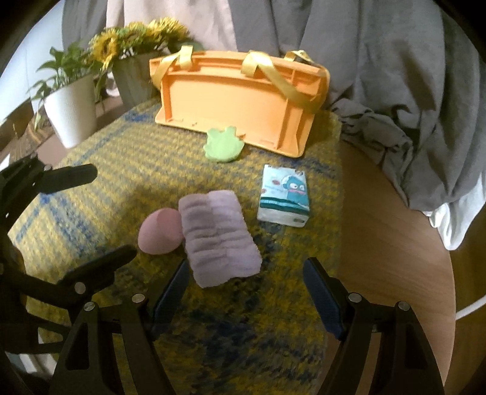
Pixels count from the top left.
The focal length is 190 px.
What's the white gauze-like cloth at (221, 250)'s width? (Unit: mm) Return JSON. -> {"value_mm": 52}
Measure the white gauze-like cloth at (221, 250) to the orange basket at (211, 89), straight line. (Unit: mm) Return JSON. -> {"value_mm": 238}
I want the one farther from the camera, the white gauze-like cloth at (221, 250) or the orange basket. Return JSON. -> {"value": "orange basket"}
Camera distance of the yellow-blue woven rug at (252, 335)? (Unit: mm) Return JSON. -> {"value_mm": 124}
